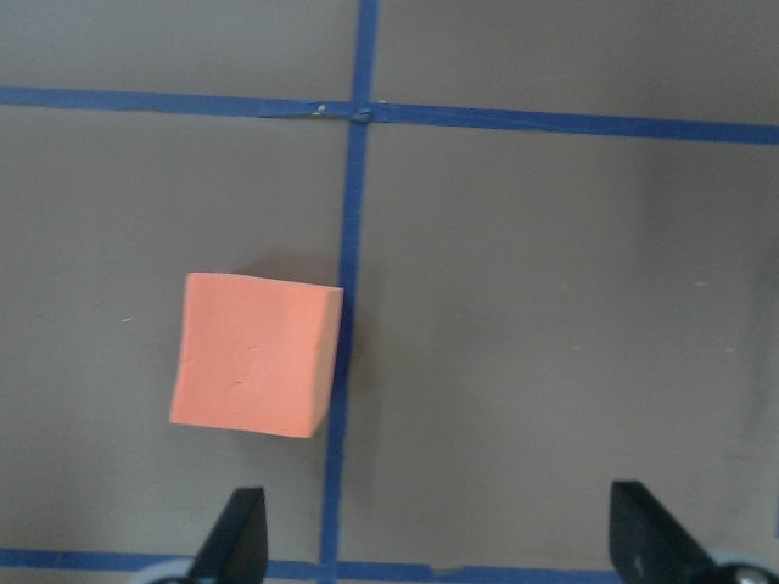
<question>Tell me the width of the orange block @ (261, 337) in the real world. Report lengths in cm. Digits only.</question>
<answer>6.6</answer>
<question>How far does the orange block @ (261, 337) lie from the point of view of this shot? Report lengths in cm. Digits only.</question>
<answer>23.2</answer>
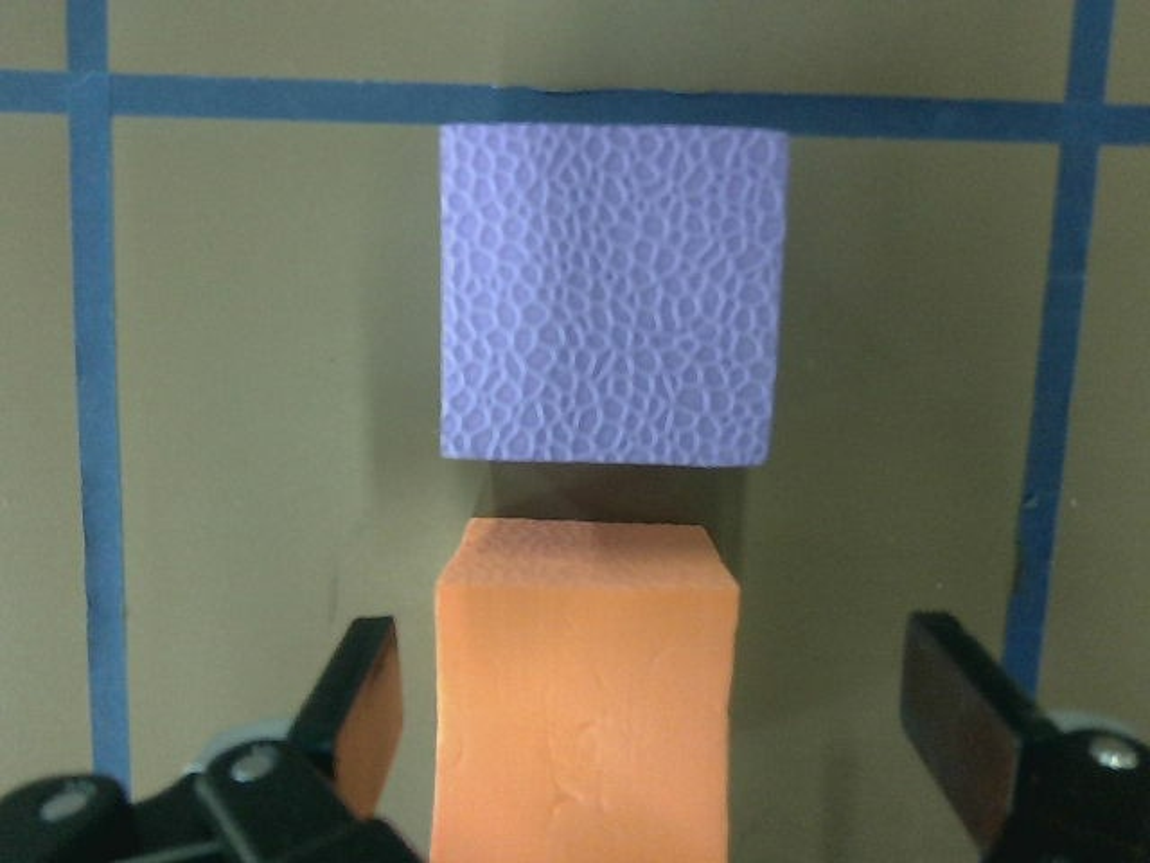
<question>Tell me the width of the purple block @ (613, 252) in the real world. Report lengths in cm. Digits only.</question>
<answer>5.9</answer>
<question>How far does the purple block @ (613, 252) lie from the point of view of this shot? Report lengths in cm. Digits only.</question>
<answer>14.6</answer>
